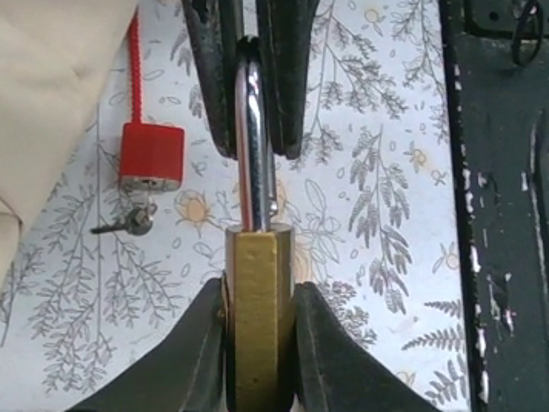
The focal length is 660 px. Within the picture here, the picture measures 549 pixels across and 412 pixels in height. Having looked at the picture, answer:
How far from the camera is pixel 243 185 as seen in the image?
0.109 meters

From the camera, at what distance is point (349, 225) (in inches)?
14.77

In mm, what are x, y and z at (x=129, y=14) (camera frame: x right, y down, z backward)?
(-82, -108, -374)

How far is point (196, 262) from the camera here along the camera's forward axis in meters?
0.356

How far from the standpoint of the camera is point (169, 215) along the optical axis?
0.361 meters

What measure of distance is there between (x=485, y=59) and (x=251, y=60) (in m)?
0.340

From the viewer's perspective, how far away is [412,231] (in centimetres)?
37.9

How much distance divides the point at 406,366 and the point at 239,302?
0.902 feet

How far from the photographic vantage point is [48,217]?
1.149 feet

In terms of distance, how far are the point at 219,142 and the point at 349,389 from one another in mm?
52

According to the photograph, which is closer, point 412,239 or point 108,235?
point 108,235

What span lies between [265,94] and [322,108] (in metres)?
0.282

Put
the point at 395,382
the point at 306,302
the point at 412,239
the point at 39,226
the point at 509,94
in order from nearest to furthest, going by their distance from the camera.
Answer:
1. the point at 395,382
2. the point at 306,302
3. the point at 39,226
4. the point at 412,239
5. the point at 509,94

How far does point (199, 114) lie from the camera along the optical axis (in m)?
0.379

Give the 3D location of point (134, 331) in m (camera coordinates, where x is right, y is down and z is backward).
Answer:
(-0.072, 0.065, -0.342)

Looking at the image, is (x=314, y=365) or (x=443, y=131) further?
(x=443, y=131)

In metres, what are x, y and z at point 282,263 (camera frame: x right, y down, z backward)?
(0.001, 0.009, -0.106)

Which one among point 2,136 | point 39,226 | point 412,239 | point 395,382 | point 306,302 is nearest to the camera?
point 395,382

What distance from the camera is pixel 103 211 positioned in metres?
0.356

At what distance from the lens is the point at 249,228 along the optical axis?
107mm

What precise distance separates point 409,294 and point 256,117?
10.94 inches
